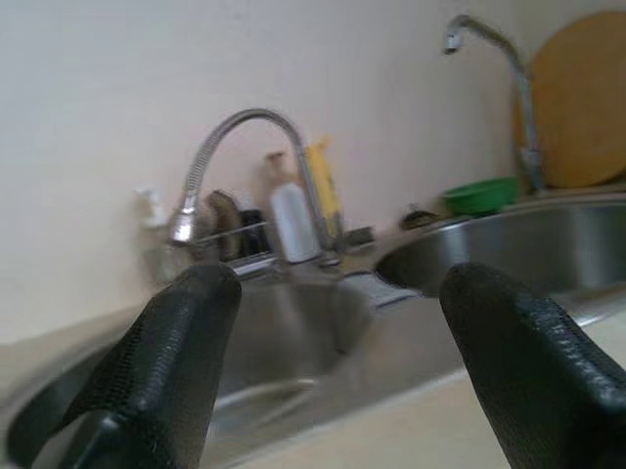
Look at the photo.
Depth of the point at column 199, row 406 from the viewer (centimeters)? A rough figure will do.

7cm

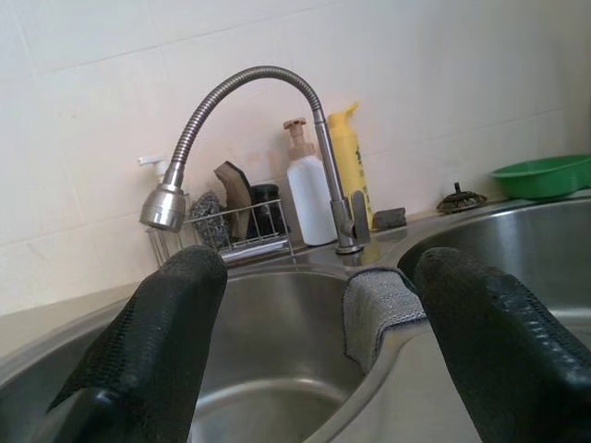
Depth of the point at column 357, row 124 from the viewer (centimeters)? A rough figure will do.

59cm

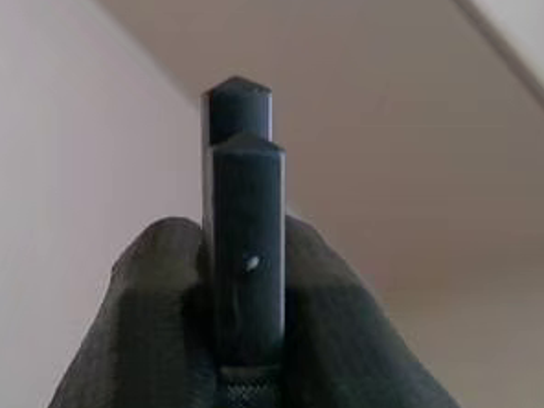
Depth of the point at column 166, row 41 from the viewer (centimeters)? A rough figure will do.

82cm

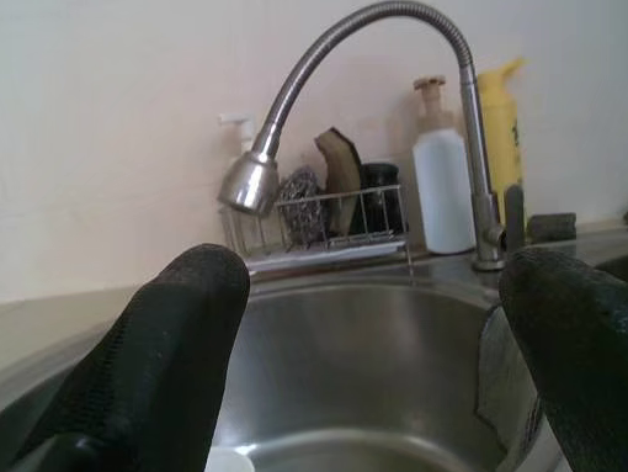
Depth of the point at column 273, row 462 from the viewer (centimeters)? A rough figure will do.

49cm

